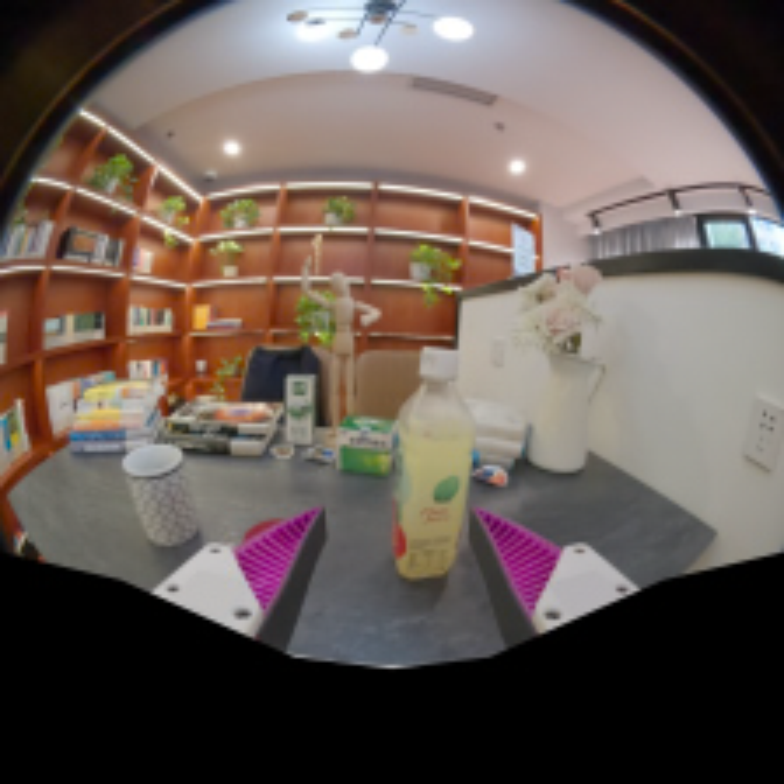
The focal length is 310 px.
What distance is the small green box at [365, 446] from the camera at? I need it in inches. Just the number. 19.1
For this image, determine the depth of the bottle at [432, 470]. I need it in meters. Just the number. 0.234
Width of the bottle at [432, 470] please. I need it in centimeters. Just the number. 6.0
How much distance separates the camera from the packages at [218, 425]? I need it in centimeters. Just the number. 52.1
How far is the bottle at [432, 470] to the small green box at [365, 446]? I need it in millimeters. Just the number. 263
